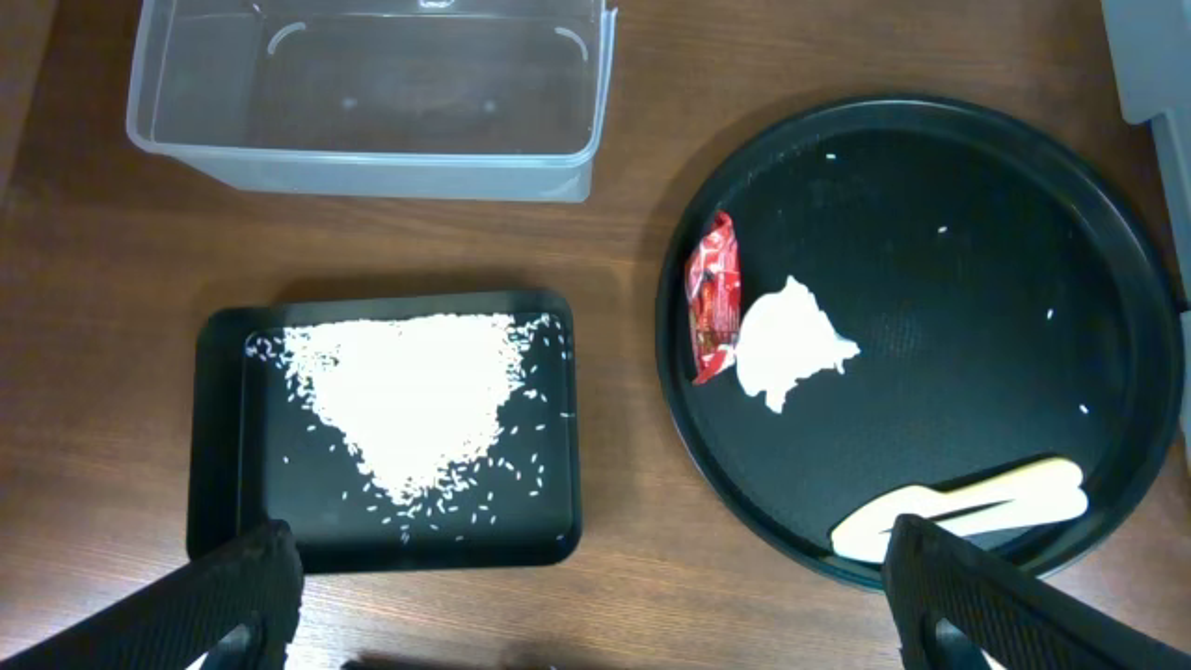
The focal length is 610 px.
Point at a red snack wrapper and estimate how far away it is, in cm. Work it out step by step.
Pixel: (713, 267)
Endpoints: (712, 231), (712, 376)
Apparent size = 376 − 231 = 145 px
True size ≈ 10.0 cm
Depth = focal length × true size ÷ apparent size = 610 × 10.0 ÷ 145 = 42.1 cm
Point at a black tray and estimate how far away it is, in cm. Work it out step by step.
Pixel: (267, 471)
Endpoints: (192, 441), (575, 426)
Apparent size = √((575 − 192)² + (441 − 426)²) = 383 px
True size ≈ 26.7 cm
Depth = focal length × true size ÷ apparent size = 610 × 26.7 ÷ 383 = 42.5 cm
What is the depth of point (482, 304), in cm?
44.8
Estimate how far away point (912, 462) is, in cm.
42.8
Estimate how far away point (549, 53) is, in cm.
49.2
